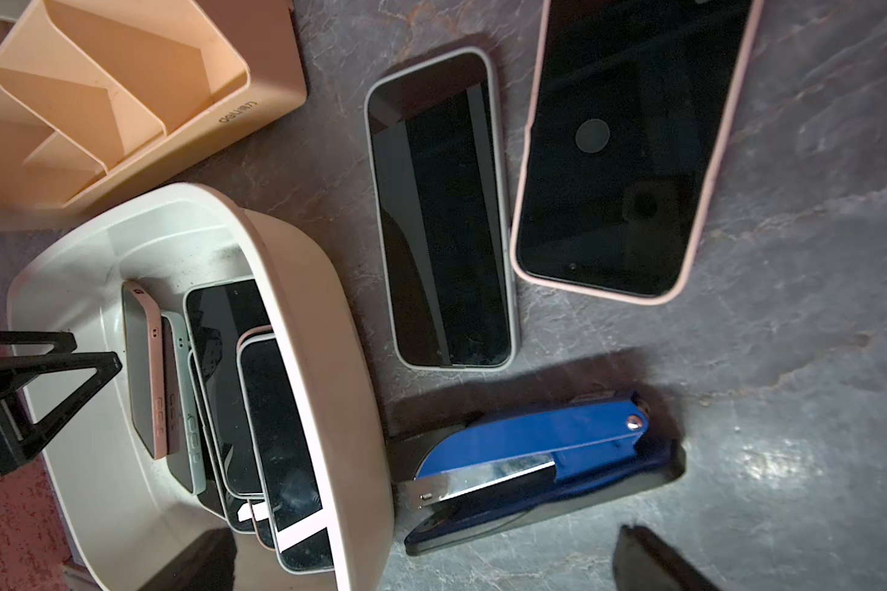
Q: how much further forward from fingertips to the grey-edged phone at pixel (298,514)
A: 12.9 cm
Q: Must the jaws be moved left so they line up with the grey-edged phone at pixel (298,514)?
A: Yes
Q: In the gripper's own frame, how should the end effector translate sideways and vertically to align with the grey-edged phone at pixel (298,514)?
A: 8.3 cm to the left / 14.4 cm down
